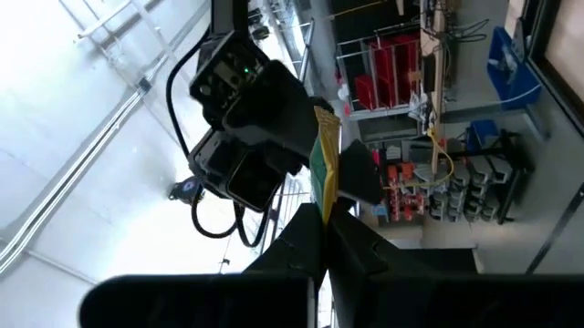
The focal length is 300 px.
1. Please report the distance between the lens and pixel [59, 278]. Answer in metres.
About 1.96 m
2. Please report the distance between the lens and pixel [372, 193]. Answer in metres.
About 0.20 m
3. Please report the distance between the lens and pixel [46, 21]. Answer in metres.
About 2.00 m
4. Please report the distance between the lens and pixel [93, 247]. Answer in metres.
About 2.17 m
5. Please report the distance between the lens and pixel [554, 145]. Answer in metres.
About 2.10 m
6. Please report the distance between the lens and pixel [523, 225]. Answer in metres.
About 2.73 m
